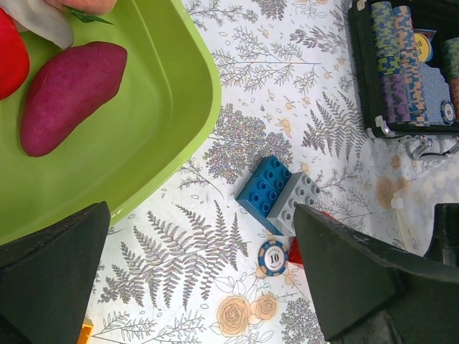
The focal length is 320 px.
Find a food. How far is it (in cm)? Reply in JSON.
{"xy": [71, 93], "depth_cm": 23.9}
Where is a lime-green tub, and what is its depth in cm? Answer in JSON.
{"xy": [185, 87], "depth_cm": 28.5}
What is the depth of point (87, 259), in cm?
12.3
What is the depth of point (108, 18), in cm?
30.2
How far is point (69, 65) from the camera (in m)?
0.239
